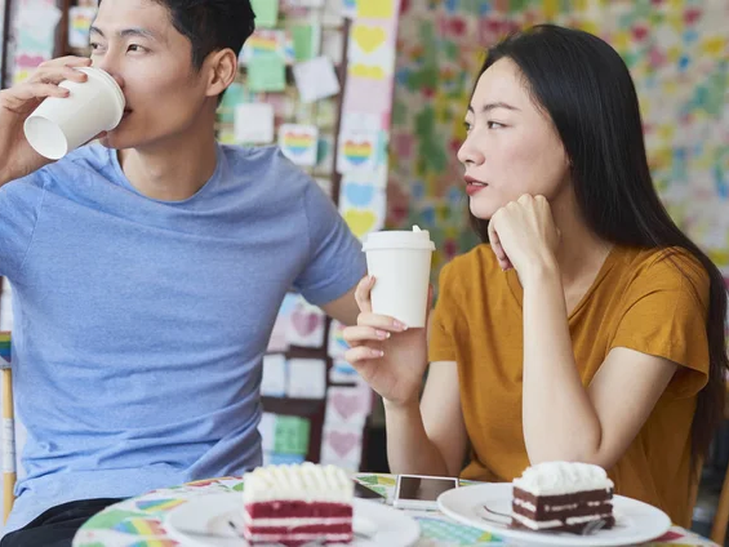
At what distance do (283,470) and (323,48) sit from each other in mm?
2135

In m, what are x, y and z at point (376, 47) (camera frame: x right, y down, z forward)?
(0.03, -0.67, 2.84)

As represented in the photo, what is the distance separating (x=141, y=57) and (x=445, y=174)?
8.43 feet

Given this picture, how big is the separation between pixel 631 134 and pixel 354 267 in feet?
1.94

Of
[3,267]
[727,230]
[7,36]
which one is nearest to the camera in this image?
[3,267]

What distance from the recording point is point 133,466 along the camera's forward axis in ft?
5.03

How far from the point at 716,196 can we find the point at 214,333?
307 centimetres

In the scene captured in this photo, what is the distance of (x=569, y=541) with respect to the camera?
0.90 m

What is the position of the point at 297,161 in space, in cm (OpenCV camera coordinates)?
(-20, -34, 287)

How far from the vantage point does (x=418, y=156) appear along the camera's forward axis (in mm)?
4006

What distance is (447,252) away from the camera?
13.5ft

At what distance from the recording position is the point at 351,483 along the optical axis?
92cm

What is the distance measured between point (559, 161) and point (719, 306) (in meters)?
0.34

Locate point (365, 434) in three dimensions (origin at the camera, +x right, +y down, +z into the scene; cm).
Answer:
(0, 49, 294)

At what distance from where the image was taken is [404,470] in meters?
1.47

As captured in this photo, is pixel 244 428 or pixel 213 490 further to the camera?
pixel 244 428

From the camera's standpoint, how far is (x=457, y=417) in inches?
63.6

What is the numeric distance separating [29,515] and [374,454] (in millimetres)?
2235

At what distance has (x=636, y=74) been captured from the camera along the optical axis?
425 centimetres

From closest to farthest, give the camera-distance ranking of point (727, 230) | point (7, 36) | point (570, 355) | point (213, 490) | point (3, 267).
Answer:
1. point (213, 490)
2. point (570, 355)
3. point (3, 267)
4. point (7, 36)
5. point (727, 230)

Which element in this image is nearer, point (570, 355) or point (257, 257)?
point (570, 355)

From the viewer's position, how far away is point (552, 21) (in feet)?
14.2

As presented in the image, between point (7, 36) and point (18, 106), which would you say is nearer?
point (18, 106)
